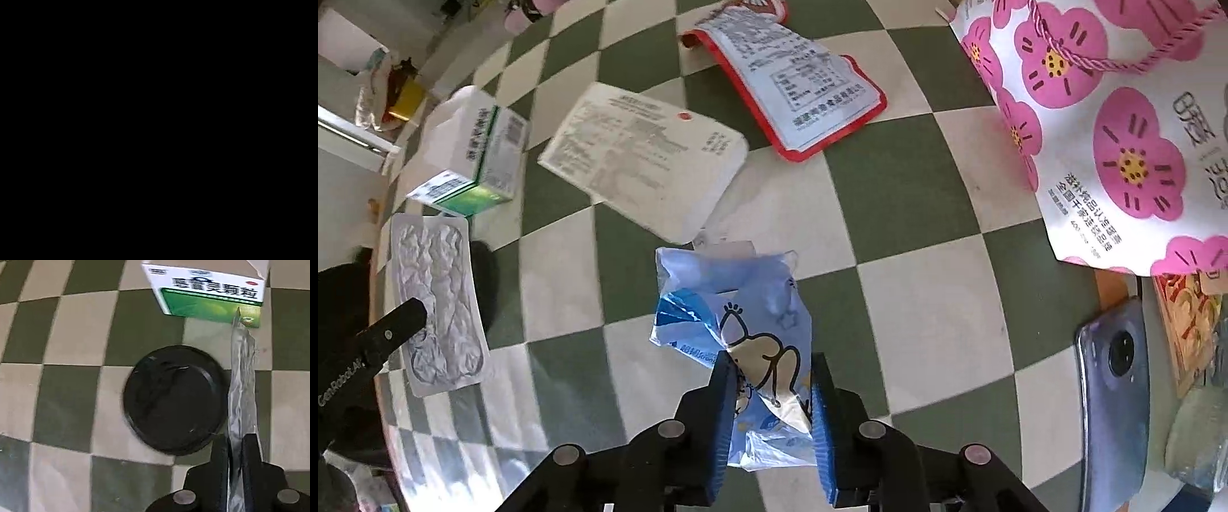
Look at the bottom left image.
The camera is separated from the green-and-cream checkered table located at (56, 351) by 28 centimetres.
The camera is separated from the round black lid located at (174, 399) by 22 centimetres.
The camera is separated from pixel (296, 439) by 19 centimetres.
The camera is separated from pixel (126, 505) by 22 centimetres.
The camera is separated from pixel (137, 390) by 23 centimetres.
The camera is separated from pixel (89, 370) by 26 centimetres.
